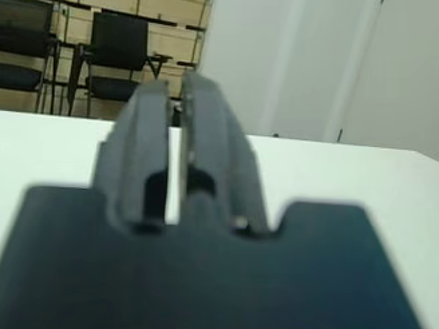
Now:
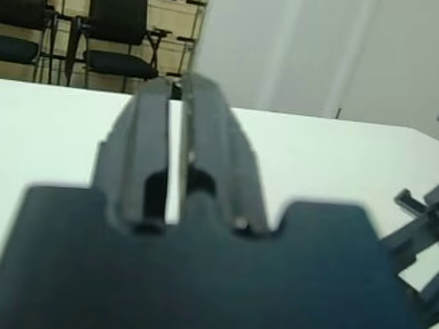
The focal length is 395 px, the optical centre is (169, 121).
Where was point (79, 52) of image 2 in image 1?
[81, 79]
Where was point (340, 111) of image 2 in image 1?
[342, 132]
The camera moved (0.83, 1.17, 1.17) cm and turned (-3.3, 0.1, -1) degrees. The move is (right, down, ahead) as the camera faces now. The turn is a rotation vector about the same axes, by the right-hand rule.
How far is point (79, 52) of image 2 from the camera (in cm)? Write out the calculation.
Same point in image 1: (81, 79)
Lens distortion: small
Corrected for the turn = (81, 79) rotated by (3.3, -0.1, 1) degrees = (81, 54)
Disparity in x = 81 - 79 = 2 px, too small to triangulate
Estimated depth: about 271.0 cm
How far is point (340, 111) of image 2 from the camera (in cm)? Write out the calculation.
Same point in image 1: (342, 132)
Lens distortion: small
Corrected for the turn = (342, 132) rotated by (3.3, -0.1, 1) degrees = (341, 112)
Disparity in x = 341 - 340 = 1 px, too small to triangulate
Estimated depth: about 344.7 cm
